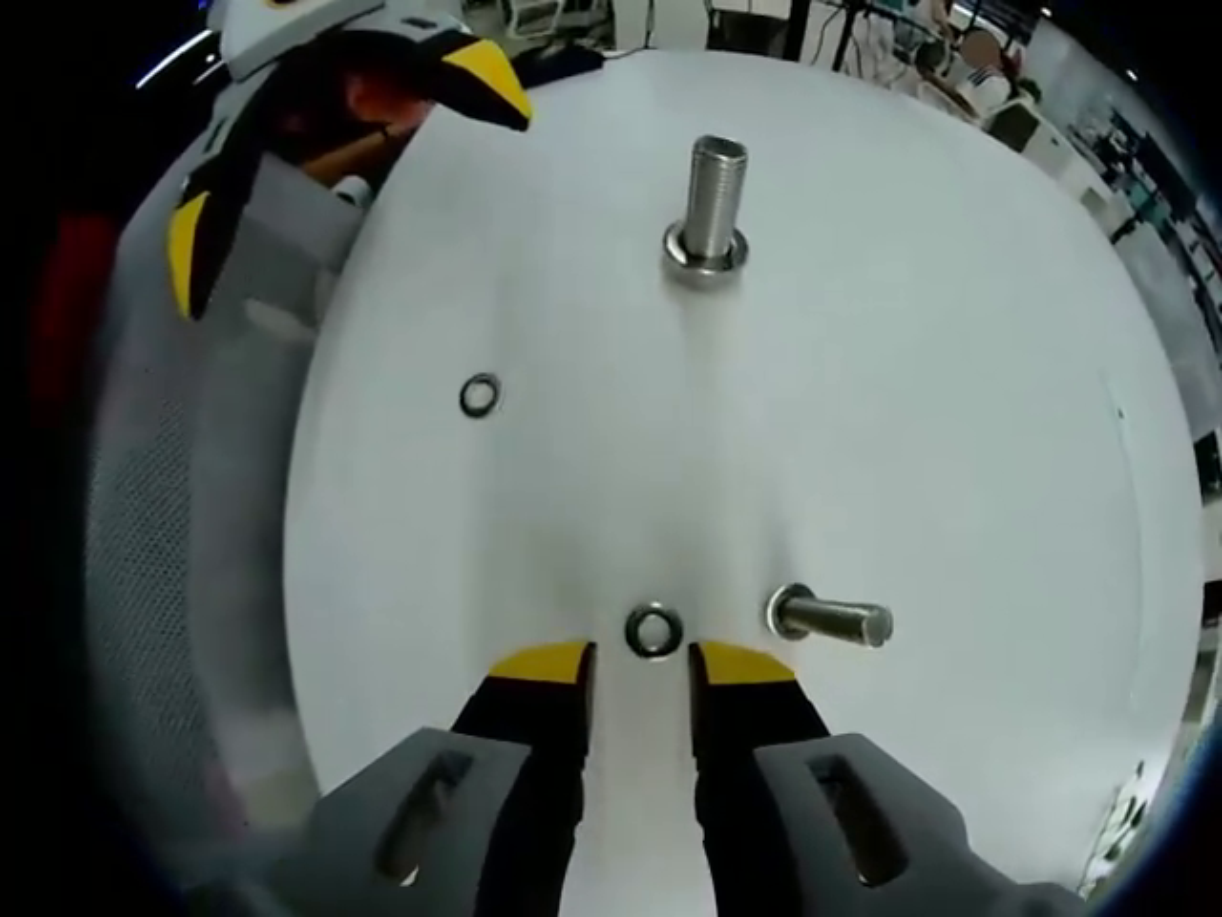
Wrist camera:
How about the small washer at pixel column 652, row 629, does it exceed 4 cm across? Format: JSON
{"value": false}

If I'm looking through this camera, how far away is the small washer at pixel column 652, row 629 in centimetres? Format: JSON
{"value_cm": 12.7}

